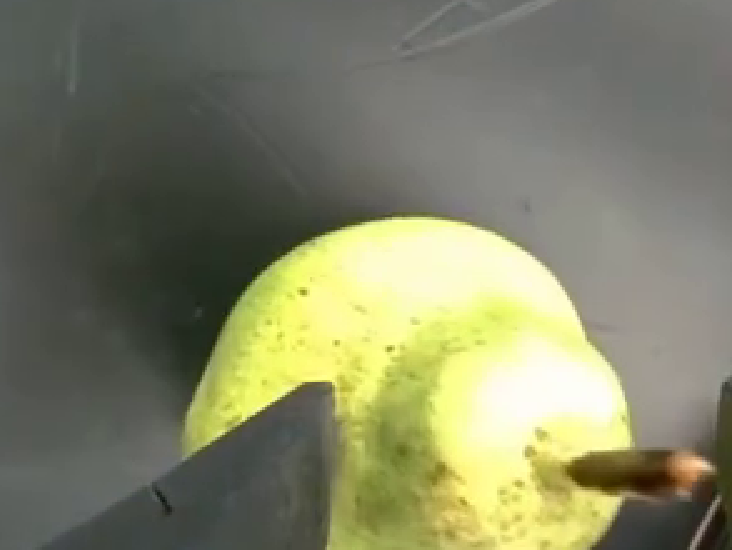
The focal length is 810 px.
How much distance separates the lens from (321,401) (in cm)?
10.0

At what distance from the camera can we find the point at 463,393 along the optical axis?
0.097 m

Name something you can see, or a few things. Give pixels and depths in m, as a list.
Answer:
- yellow-green pear (420, 431): 0.099 m

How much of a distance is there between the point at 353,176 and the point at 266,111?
0.023 metres

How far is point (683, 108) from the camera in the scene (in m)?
0.185

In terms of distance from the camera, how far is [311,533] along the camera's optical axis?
9.2 centimetres

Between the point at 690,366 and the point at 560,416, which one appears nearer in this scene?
the point at 560,416

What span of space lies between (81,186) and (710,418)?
6.14 inches

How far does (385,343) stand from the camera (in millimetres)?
120

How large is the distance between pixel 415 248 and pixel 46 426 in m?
0.096

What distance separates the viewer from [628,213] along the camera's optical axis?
0.187 m

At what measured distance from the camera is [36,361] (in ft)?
0.584

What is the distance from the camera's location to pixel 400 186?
0.594ft

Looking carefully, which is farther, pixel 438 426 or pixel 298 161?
pixel 298 161

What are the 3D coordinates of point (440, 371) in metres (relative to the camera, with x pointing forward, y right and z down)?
(0.101, 0.010, 0.012)

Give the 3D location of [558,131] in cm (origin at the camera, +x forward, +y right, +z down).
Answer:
(18.3, 4.4, -3.3)

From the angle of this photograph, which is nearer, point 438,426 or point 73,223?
point 438,426

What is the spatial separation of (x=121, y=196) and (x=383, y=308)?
0.076 meters
